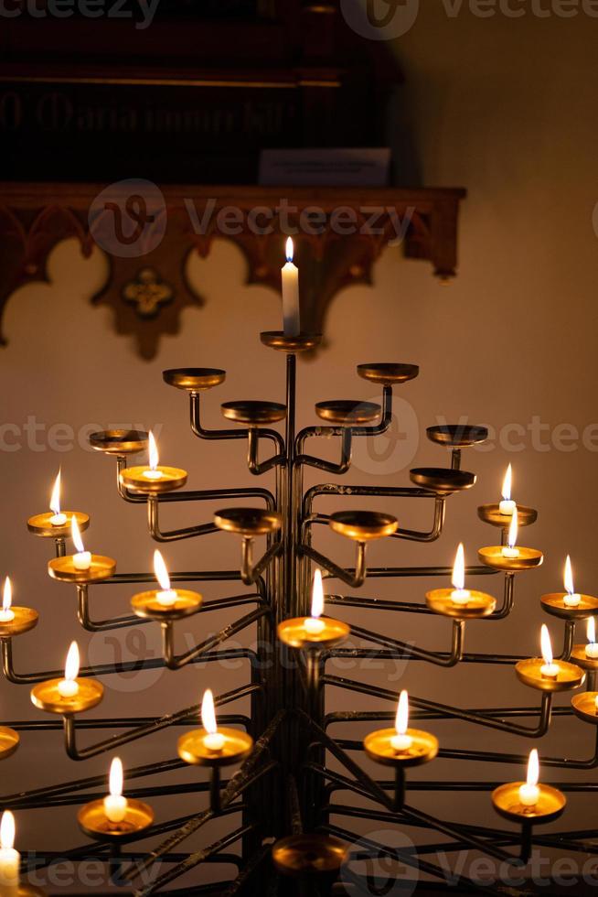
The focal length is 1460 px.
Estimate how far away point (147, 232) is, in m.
2.006
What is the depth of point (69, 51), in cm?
196.0
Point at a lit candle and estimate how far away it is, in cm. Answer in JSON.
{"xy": [291, 294], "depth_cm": 149.3}
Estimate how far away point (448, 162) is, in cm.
205.8
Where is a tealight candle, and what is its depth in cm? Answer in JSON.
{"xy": [459, 578], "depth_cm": 149.6}
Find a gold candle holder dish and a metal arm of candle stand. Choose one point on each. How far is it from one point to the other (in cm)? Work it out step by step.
Gold candle holder dish: pixel (114, 829), depth ≈ 138.9 cm
Metal arm of candle stand: pixel (143, 729), depth ≈ 144.1 cm
Gap in the image plane ≈ 8.8 cm
Depth gap = 144.1 − 138.9 = 5.2 cm
Straight-line distance = √(gap in the image plane² + depth gap²) = √(8.8² + 5.2²) = 10.2 cm
